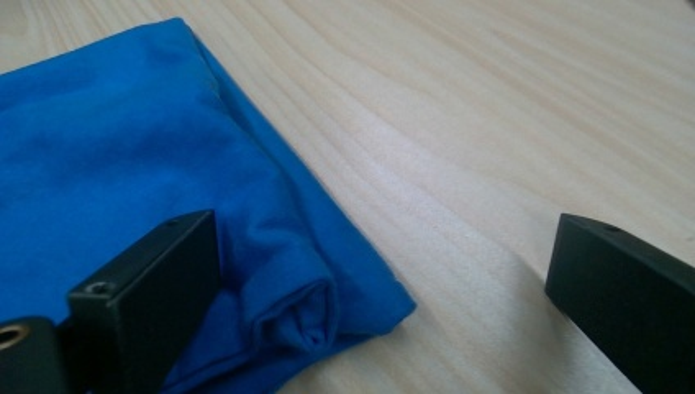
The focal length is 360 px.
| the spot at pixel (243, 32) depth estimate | 16.5 centimeters. |
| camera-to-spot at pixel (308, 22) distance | 16.6 centimeters. |
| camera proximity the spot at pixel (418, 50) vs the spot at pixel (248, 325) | The spot at pixel (248, 325). |
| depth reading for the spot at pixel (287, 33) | 16.3 centimeters. |
